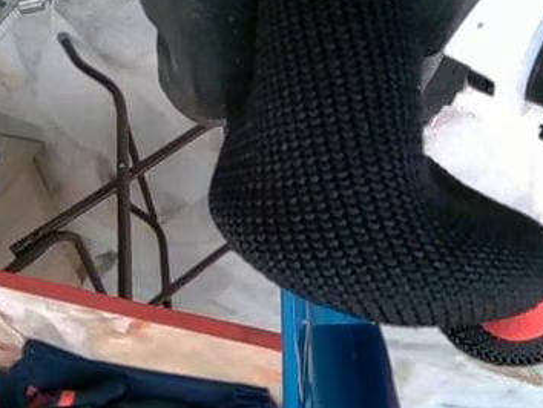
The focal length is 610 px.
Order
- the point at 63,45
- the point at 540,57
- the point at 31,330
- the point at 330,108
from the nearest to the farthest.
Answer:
the point at 330,108
the point at 540,57
the point at 31,330
the point at 63,45

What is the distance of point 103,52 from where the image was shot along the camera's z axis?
1.261 meters

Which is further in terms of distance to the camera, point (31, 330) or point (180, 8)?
point (31, 330)

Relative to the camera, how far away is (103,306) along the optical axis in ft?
2.124

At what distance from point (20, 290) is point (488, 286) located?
2.199 feet

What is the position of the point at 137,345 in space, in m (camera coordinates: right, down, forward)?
(-0.145, 0.152, 0.680)

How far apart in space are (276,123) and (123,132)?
1057 millimetres

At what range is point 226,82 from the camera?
70 mm

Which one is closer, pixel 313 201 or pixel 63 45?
pixel 313 201

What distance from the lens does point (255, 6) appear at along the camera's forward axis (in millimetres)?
62

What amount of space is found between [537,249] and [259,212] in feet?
0.101

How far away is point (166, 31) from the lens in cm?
6.8

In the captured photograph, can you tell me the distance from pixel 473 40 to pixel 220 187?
0.211 m

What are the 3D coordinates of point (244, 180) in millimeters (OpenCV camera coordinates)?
(-3, -2, 61)

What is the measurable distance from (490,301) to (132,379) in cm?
71.3

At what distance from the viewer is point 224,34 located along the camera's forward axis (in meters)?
0.064

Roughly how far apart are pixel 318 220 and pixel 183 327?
591mm

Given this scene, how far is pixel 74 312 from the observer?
0.662 metres

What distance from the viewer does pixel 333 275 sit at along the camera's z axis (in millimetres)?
58

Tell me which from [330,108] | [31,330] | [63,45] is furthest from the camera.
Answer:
[63,45]

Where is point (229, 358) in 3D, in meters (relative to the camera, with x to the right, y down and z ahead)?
(-0.043, 0.156, 0.642)

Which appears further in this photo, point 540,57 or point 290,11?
point 540,57

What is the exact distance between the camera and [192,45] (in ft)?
0.218
